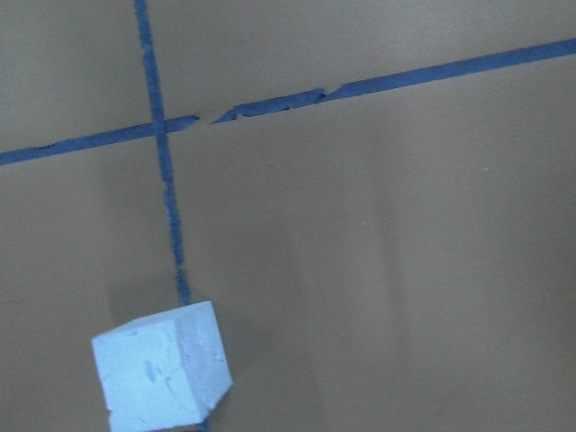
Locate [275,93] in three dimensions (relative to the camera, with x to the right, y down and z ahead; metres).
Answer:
(-0.010, -0.088, 0.303)

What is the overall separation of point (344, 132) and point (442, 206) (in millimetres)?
85

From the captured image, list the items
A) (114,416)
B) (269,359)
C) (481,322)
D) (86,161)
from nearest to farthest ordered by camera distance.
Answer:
(114,416) < (481,322) < (269,359) < (86,161)

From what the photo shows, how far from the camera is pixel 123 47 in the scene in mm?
322

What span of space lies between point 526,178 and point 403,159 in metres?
0.08

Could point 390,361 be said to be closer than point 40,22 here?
Yes

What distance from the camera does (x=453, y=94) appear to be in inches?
11.17

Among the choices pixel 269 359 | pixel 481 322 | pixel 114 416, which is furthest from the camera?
pixel 269 359

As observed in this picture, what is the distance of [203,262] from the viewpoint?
309 millimetres

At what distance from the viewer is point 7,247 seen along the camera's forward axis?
33.5cm

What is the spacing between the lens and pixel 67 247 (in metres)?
0.33

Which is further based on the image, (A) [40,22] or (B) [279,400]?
(A) [40,22]

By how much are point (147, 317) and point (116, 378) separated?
57 millimetres

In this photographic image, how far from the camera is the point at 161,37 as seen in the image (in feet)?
1.04

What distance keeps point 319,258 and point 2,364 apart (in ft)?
0.89

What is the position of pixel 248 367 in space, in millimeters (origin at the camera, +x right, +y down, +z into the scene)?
(-29, 111, 303)

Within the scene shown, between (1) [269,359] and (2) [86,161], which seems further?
(2) [86,161]

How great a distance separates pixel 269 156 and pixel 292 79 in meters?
0.06

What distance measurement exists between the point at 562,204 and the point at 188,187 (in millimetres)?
258

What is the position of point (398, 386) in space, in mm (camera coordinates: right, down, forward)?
(75, 119, 287)

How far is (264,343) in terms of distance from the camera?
30.2 centimetres

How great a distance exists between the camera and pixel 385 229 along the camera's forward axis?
0.29 meters

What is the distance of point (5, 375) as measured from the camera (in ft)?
1.09
